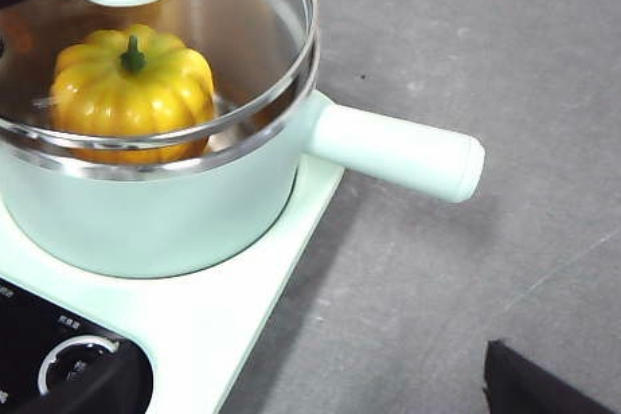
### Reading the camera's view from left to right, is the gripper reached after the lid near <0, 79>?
Yes.

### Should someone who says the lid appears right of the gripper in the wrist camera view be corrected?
Yes.

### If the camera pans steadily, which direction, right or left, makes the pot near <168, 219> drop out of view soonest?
Right.

